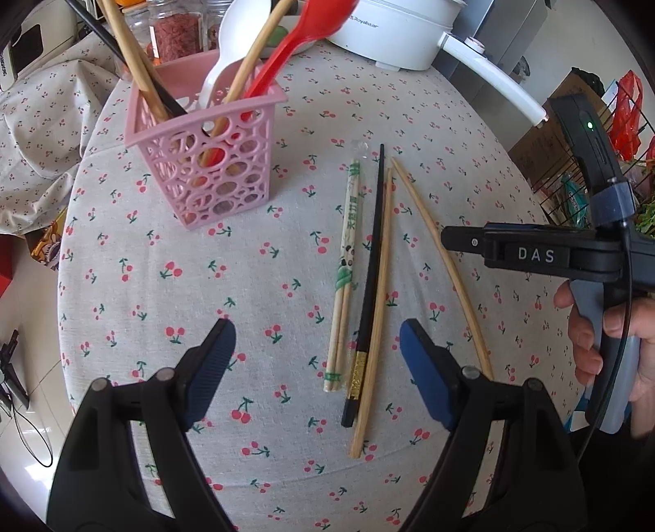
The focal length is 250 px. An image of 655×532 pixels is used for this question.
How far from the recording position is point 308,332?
0.514ft

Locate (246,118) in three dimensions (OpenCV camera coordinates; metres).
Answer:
(-0.033, -0.066, 0.103)

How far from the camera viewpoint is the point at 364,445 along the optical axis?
0.429 ft

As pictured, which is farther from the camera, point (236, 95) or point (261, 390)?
point (261, 390)

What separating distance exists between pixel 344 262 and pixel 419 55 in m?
0.374

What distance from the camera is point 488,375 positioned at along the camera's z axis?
0.155 m

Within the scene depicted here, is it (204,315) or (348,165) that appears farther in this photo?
(348,165)

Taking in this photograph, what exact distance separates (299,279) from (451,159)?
9.07 inches

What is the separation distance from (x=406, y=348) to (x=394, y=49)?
1.314ft

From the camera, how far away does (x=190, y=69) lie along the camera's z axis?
11.0 centimetres

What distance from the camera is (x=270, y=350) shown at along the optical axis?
0.486 feet

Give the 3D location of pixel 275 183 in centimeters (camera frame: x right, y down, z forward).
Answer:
(-3.3, -5.9, 19.5)

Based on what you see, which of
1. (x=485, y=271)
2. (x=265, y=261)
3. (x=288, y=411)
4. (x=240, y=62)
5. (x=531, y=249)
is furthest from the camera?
(x=485, y=271)

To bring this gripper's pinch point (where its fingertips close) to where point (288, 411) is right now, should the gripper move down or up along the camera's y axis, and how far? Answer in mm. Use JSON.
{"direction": "down", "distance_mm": 61}

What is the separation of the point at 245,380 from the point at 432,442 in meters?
0.145

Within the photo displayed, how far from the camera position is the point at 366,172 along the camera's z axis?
0.215 meters

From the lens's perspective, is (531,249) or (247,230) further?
(247,230)

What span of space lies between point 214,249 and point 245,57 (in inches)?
4.97

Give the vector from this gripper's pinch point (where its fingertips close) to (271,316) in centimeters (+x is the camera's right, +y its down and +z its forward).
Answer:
(-2.9, 0.4, 2.6)

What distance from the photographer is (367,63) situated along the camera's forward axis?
310 mm

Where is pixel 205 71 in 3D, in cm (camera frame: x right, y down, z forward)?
(-7.1, -11.8, 11.6)

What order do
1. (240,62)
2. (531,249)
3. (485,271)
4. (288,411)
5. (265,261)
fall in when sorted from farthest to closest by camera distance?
(485,271) > (265,261) > (288,411) > (240,62) > (531,249)

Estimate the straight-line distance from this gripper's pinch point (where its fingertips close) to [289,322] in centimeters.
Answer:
3.2

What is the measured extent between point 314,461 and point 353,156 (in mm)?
248

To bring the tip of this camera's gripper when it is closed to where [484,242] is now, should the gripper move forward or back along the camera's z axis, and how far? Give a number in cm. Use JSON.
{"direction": "back", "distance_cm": 1.8}

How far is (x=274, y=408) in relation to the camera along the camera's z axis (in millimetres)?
134

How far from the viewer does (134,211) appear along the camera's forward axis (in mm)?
165
